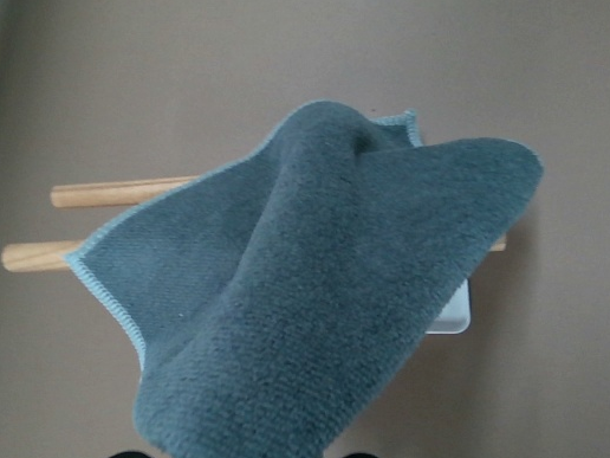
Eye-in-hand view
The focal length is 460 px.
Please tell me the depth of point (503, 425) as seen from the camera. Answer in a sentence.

Judging by eye, point (503, 425) is 10.8 inches from the camera.

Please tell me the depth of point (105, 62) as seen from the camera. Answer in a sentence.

Judging by eye, point (105, 62) is 15.9 inches from the camera.

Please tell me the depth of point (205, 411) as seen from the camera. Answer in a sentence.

Judging by eye, point (205, 411) is 4.2 inches from the camera.

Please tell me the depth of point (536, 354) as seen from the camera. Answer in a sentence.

Judging by eye, point (536, 354) is 11.0 inches from the camera.

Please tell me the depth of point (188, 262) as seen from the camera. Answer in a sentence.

Judging by eye, point (188, 262) is 7.4 inches from the camera.

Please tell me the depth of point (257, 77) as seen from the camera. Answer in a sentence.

Judging by eye, point (257, 77) is 14.5 inches from the camera.

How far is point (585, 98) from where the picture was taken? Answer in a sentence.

The distance from the camera to point (585, 98) is 12.2 inches.

